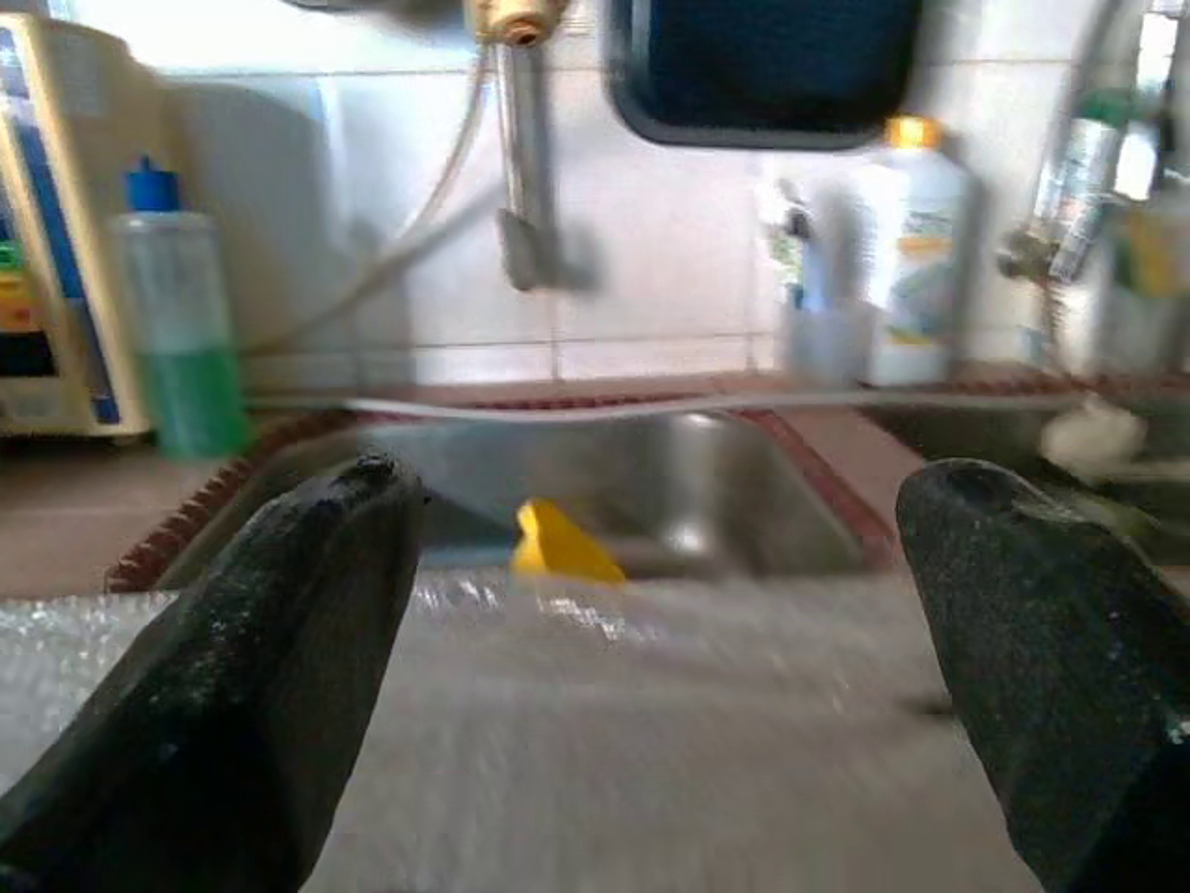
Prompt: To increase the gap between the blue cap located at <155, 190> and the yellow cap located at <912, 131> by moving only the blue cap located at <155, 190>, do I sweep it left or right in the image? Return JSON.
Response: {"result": "left"}

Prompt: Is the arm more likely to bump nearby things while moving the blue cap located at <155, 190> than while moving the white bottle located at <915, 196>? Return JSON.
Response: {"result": "no"}

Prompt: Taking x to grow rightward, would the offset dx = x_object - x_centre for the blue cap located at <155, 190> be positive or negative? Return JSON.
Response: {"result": "negative"}

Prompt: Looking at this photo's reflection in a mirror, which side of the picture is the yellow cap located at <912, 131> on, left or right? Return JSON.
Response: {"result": "left"}

